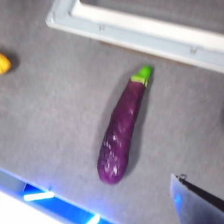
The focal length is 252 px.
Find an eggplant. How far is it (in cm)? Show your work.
Location: (123, 130)
Edge pixels: (107, 183), (135, 73)
Apparent size = √((135 - 107)² + (183 - 73)²) = 114 px
Physical size ≈ 15.6 cm
Depth = focal length · physical size / apparent size = 252 · 15.6 / 114 = 34.5 cm
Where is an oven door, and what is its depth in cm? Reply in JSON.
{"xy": [167, 34], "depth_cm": 31.5}
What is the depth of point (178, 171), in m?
0.339
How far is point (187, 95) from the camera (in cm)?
34.4
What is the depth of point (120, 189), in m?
0.359
